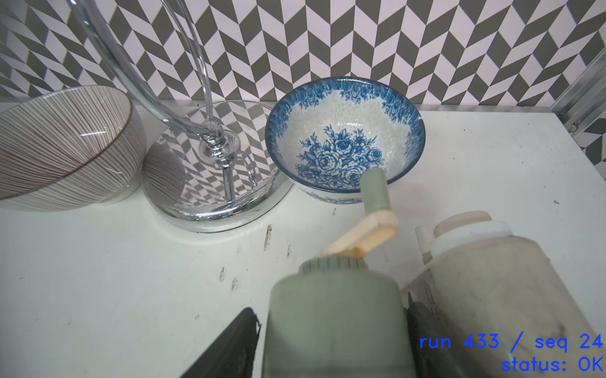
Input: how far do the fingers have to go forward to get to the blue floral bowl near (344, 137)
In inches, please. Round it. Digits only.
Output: 6
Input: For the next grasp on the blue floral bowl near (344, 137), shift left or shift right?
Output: right
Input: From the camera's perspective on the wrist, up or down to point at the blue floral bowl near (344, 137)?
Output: up
